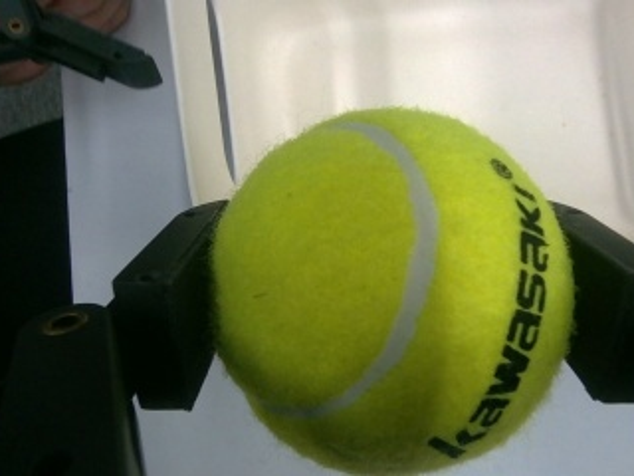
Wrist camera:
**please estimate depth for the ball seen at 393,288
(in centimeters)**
That's 6.3 cm.

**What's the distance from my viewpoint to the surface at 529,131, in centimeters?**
The surface at 529,131 sits about 26.5 cm away.

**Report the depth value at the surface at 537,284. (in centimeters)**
Approximately 6.6 cm.

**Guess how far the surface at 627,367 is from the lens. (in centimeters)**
Depth: 7.2 cm.

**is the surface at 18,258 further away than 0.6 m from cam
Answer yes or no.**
No

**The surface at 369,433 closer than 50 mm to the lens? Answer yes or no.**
No

